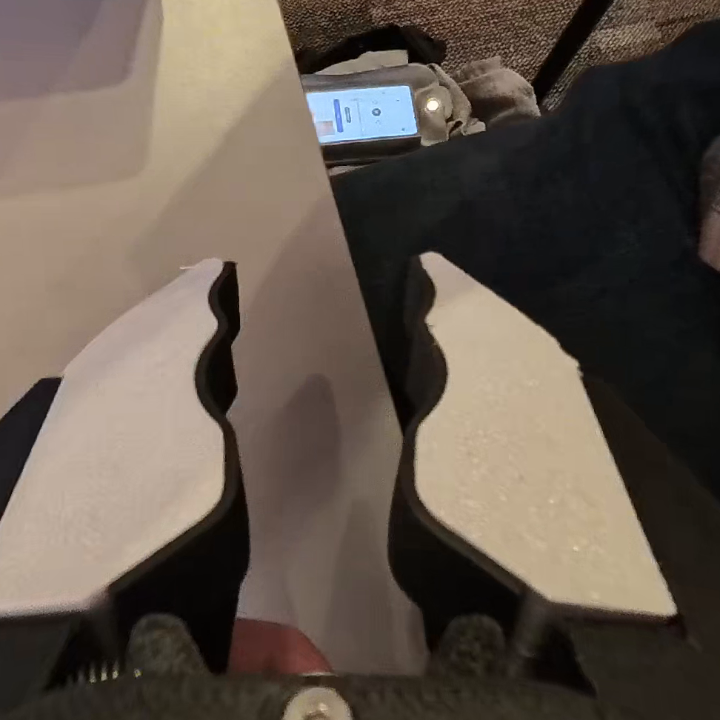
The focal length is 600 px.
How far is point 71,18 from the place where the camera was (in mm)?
195

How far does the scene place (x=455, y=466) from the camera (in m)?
0.079

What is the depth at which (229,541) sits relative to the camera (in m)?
0.073

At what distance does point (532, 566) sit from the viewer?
0.225 ft

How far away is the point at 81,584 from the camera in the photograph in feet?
0.209

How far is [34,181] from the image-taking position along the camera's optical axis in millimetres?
184

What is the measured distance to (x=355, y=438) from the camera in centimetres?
18.4

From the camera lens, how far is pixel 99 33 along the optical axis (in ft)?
0.642

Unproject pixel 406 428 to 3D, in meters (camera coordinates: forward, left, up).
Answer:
(0.212, -0.015, -0.022)

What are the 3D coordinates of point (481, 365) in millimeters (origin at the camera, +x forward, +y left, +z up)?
(95, -19, 0)

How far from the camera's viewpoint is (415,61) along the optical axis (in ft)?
2.074
